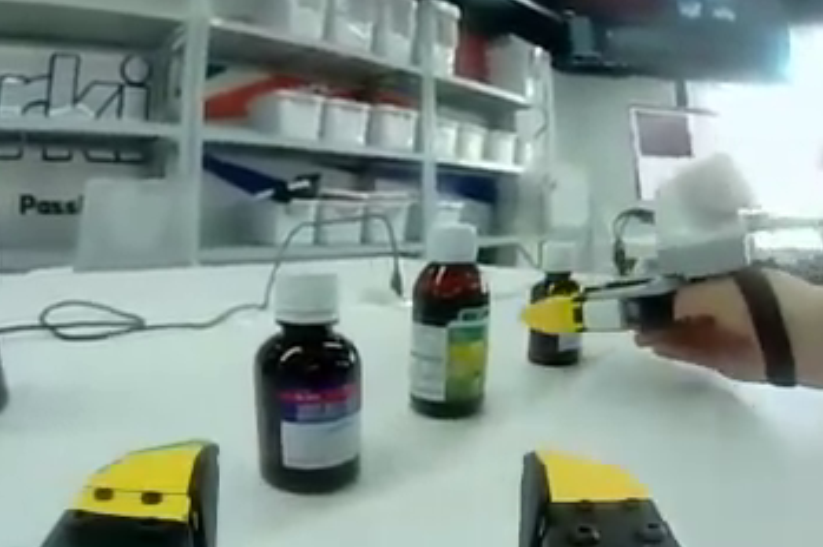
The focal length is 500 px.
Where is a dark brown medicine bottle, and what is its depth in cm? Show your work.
Location: (307, 373)
Edge pixels: (255, 383), (359, 383)
Span in the image = 359 - 255 = 104 px
Physical span ~ 4.5 cm
Depth = focal length * physical span / span in the image = 500 * 4.5 / 104 = 21.6 cm
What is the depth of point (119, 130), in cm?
193.8
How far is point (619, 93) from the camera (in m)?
3.74
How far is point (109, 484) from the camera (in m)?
0.09
